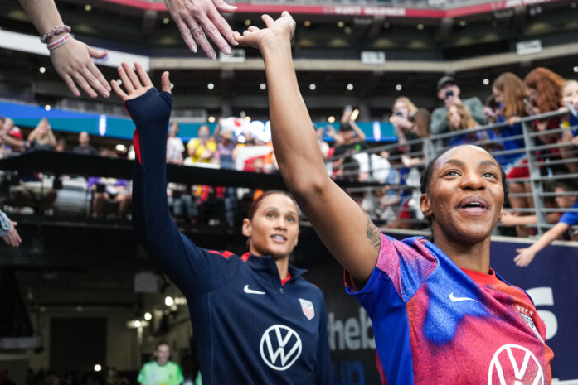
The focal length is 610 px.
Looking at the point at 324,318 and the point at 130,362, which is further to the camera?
the point at 130,362

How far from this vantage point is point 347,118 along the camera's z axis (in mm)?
9165

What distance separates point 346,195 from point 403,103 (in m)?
7.03

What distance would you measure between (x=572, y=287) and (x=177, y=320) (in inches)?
725

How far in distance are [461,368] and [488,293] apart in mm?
219

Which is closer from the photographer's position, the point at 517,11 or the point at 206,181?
the point at 206,181

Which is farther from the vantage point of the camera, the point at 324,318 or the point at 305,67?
the point at 305,67

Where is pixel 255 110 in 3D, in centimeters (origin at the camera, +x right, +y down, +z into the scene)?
(-162, -406, 3072)

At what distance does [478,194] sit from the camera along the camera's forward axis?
1605 mm

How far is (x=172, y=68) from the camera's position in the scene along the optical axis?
28367mm

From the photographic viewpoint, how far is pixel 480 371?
53.7 inches

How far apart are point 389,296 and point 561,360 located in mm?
4750

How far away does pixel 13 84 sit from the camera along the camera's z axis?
27876 mm

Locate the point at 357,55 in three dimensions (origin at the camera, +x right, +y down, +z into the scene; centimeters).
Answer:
(350, -692, 3109)

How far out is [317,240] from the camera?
1000 cm

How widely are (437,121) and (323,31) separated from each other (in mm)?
25530

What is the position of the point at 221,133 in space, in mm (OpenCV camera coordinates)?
(-1074, -947, 10029)

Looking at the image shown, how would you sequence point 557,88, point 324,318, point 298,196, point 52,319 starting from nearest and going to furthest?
point 298,196, point 324,318, point 557,88, point 52,319

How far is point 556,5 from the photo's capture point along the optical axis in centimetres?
2971

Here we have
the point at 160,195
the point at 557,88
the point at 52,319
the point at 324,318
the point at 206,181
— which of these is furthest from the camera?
the point at 52,319

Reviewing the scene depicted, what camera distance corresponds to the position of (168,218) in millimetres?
2281

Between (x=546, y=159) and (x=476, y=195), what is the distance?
5439 millimetres

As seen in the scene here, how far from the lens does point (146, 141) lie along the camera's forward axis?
2063mm
